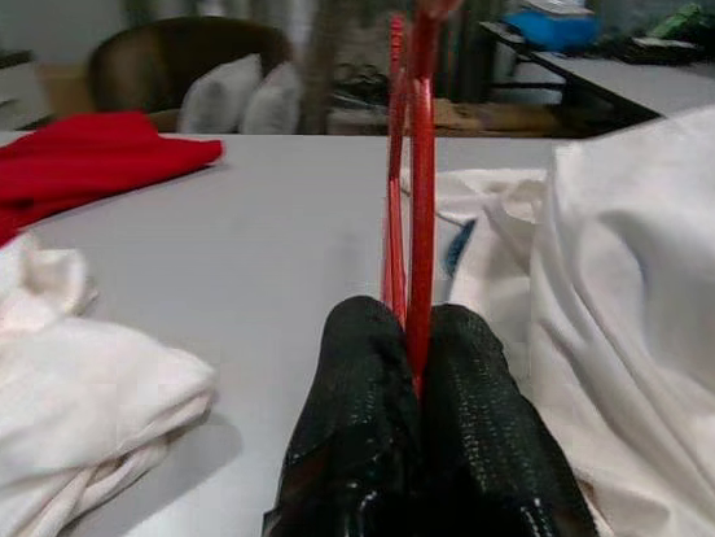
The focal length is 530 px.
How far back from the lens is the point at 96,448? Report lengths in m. Depth: 0.20 m.
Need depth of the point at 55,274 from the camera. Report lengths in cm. Around 33 cm.
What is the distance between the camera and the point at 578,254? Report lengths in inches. Roughly 8 in from the viewpoint.
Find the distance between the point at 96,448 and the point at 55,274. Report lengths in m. I'd say 0.17 m.
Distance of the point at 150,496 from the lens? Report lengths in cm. 22 cm or so.
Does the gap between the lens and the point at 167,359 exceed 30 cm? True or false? false
